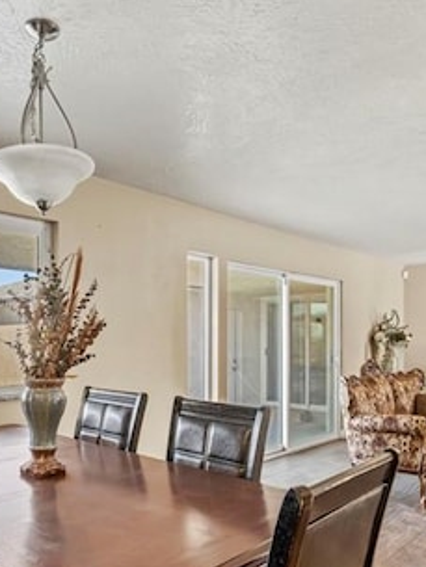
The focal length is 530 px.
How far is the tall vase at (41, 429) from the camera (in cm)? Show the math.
Opposite edges: (44, 379), (43, 479)
True size ≈ 37.4 cm
Size in the image = √((44 − 43)² + (479 − 379)²) = 100 px
Depth = focal length × true size ÷ size in the image = 530 × 37.4 ÷ 100 = 198.2 cm
